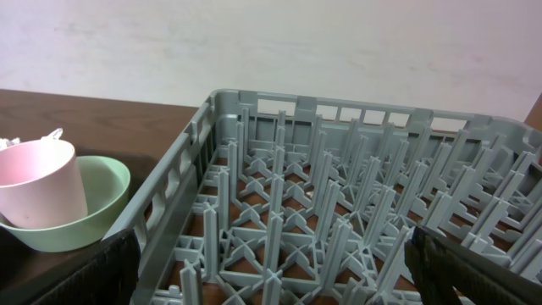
Does the pink cup seen at [38, 183] appear on the right-hand side relative to the gripper?
No.
If the end effector travels 20 cm straight along where it's pointed, does it stop short of the pink cup seen at [38, 183]?
No.
